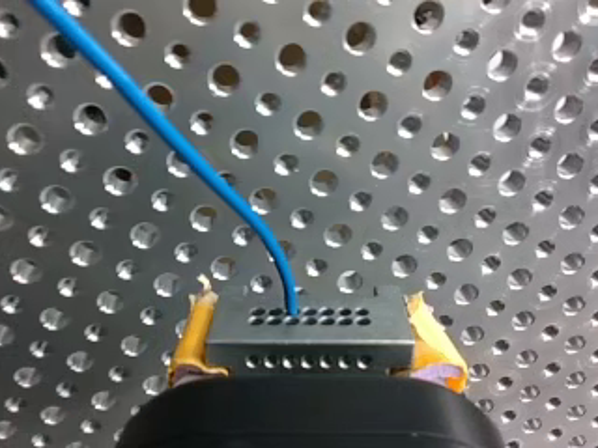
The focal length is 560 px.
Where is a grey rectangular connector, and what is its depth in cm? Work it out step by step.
Position in the image: (348, 336)
Opposite edges: (212, 331), (410, 331)
Span in the image = 410 - 212 = 198 px
True span ≈ 4.0 cm
Distance = focal length × true span / span in the image = 560 × 4.0 / 198 = 11.3 cm
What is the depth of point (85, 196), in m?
0.17
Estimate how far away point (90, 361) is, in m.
0.21
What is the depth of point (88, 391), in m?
0.21
